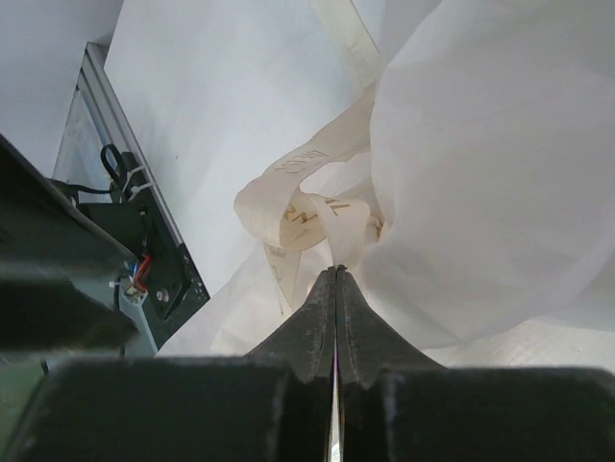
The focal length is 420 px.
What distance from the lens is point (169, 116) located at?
0.446 metres

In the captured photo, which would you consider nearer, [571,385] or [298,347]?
[571,385]

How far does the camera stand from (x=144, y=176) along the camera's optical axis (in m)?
0.480

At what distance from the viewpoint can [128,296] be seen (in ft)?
1.665

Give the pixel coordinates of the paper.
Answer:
(526, 173)

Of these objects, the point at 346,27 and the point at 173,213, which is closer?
the point at 346,27

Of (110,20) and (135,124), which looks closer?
(135,124)

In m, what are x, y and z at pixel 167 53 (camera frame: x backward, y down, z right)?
(-0.444, -0.185, -0.145)

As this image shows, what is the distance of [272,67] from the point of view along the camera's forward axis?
326 mm

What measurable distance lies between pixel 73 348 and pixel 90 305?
0.023 m

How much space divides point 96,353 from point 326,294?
0.094 m

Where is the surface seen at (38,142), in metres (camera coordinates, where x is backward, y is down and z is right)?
(-0.681, -0.138, -0.419)

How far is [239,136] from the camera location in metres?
0.359

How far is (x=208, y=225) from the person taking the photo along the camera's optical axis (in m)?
0.398

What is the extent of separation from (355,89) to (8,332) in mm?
218

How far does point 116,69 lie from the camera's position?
1.770ft

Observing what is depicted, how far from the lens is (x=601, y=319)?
172 mm

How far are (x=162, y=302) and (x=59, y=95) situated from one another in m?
0.398
